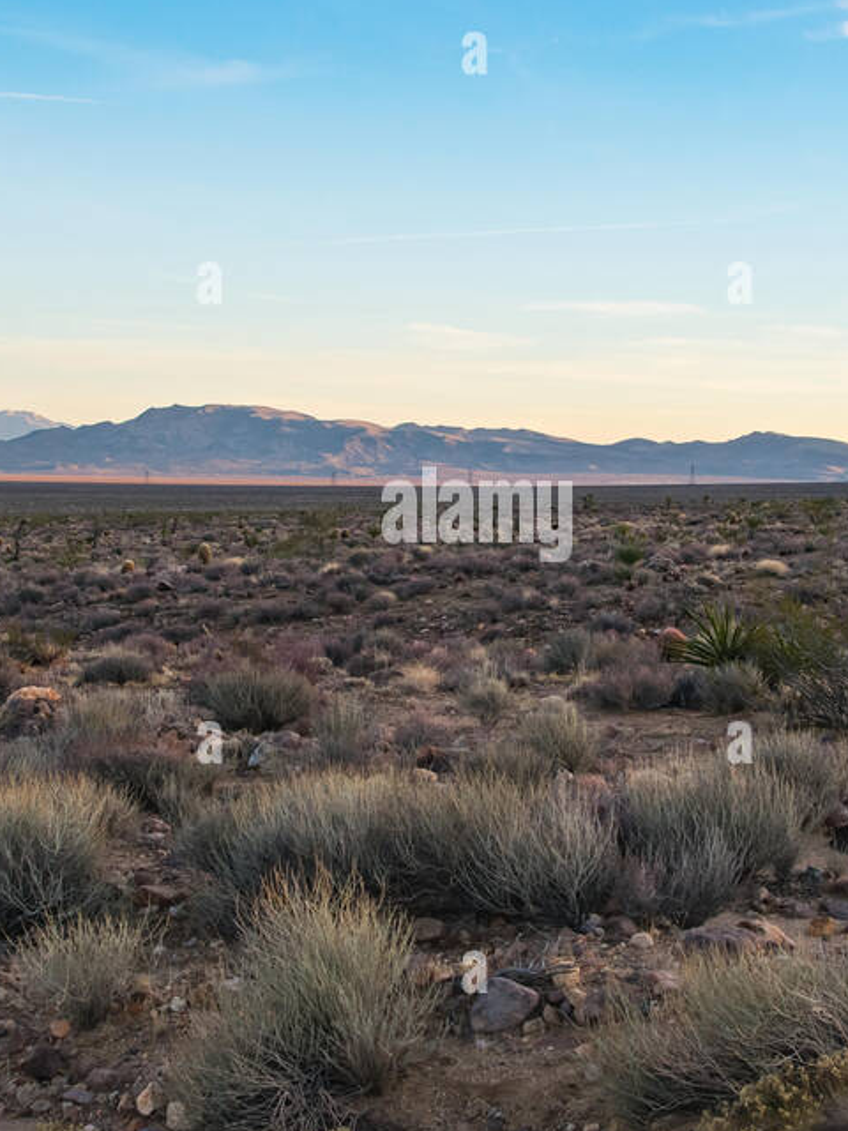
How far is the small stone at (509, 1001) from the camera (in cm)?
543.0
